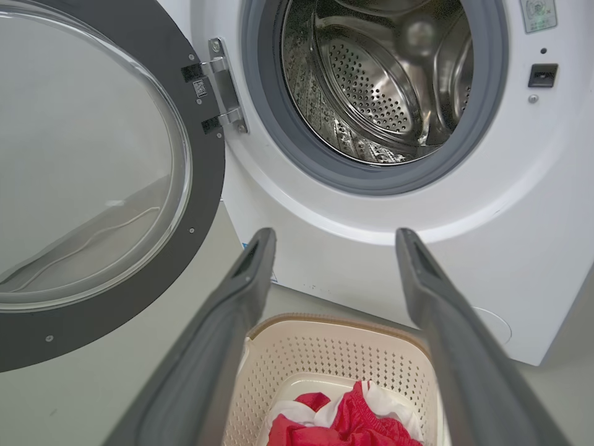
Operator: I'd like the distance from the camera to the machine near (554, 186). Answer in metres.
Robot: about 0.301 metres
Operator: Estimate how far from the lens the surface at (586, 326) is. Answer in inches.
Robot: about 20.7 inches
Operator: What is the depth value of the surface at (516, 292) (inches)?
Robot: about 15.9 inches
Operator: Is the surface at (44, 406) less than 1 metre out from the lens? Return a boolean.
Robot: true
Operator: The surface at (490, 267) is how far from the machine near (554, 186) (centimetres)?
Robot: about 14.6 centimetres
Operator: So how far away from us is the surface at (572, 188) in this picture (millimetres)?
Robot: about 291 millimetres
